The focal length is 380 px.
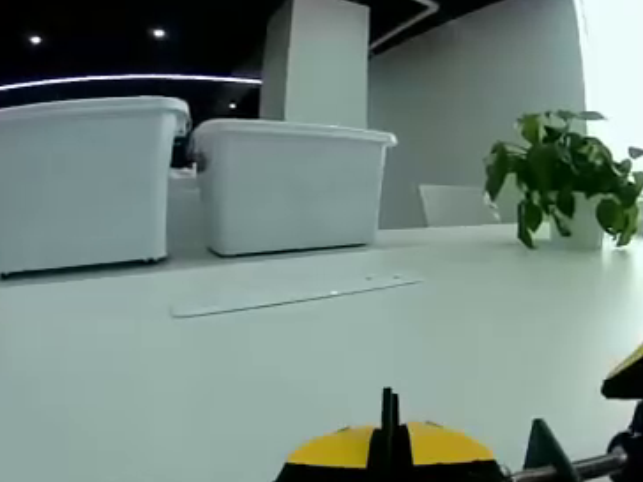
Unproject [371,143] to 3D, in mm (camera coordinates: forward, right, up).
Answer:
(729, 98, 196)

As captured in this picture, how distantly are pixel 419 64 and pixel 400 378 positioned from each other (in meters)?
3.92

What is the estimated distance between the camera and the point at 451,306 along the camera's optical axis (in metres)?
0.35

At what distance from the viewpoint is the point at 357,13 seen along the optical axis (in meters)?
2.90

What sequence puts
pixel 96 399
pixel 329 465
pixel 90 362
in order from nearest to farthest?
pixel 329 465
pixel 96 399
pixel 90 362

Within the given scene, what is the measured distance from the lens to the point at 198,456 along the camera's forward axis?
0.462ft

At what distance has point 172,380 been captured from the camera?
0.695 ft

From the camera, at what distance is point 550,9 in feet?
6.62

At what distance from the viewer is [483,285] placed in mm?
422

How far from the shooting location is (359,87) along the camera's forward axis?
2.98 meters

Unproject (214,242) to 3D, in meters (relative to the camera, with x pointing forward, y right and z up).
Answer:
(0.685, -0.203, -0.003)

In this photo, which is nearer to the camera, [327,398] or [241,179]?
[327,398]

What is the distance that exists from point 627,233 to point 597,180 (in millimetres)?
157

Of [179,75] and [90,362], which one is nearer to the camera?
[90,362]

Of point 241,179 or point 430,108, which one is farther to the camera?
point 430,108

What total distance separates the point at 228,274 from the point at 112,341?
0.870 feet

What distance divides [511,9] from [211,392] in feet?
10.98

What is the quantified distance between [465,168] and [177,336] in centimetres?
313.5

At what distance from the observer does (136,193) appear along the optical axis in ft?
1.86

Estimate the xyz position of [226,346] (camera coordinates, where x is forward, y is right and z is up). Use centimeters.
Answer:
(27.0, -7.4, -7.9)

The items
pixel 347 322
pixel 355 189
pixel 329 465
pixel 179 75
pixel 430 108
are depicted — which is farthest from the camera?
pixel 179 75

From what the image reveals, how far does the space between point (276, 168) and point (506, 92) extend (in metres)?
2.63

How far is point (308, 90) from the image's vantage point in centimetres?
277.5
